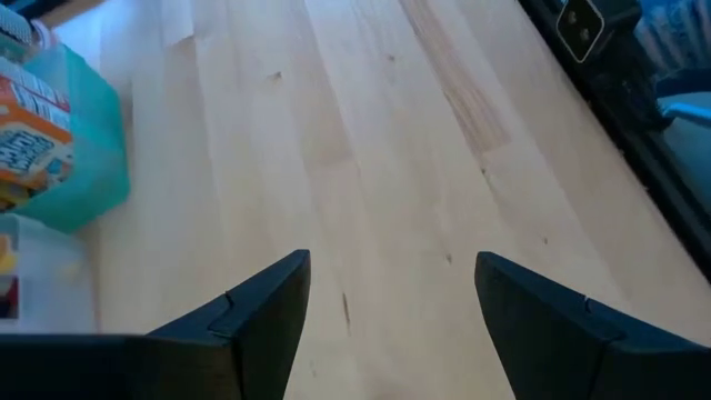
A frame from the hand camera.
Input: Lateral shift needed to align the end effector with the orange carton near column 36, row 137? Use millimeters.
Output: left: 307
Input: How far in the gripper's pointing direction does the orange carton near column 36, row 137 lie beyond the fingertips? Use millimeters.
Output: 229
